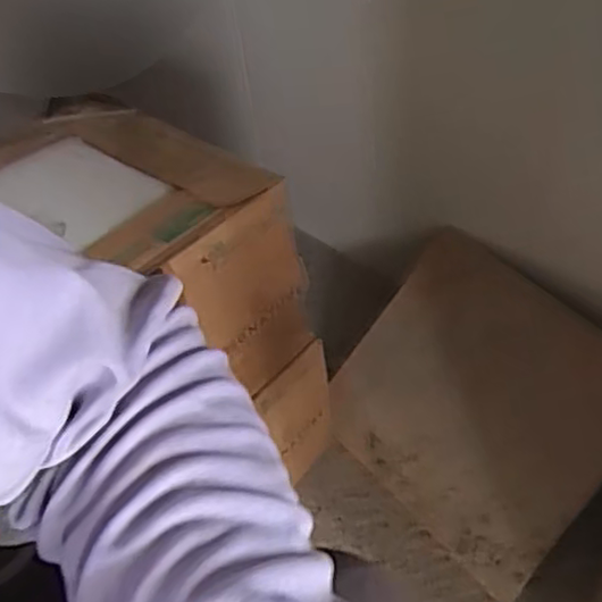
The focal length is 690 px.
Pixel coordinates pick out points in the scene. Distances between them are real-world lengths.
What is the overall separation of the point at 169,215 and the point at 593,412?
0.409 metres

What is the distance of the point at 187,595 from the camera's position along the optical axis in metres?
0.226

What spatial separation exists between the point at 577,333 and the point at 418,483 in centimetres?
21.2

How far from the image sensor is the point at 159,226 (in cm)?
47.6

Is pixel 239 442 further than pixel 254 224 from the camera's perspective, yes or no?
No

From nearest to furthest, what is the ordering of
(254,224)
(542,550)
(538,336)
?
(254,224) → (542,550) → (538,336)

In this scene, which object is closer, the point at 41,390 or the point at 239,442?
the point at 41,390

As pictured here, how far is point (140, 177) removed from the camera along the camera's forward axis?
52.6 centimetres

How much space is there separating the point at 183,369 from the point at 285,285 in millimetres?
259

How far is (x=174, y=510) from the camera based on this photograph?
0.816 feet

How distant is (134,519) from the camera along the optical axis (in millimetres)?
252

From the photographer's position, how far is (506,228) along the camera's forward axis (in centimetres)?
88.5

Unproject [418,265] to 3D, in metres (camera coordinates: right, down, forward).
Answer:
(0.128, -0.040, 0.729)

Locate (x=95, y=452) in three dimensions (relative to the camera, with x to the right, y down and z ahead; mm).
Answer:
(-71, 53, 274)

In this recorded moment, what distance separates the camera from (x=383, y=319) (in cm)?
73.5

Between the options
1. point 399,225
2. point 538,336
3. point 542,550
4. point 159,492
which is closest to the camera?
point 159,492

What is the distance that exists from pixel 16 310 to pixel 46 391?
29mm

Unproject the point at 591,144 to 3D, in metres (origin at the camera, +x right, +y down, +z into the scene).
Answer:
(0.354, -0.191, 0.778)

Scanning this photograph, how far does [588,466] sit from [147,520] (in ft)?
1.544

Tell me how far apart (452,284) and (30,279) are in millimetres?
535

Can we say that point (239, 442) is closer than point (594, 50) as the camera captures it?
Yes

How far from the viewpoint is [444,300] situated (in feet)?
2.339

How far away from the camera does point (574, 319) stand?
0.645 metres
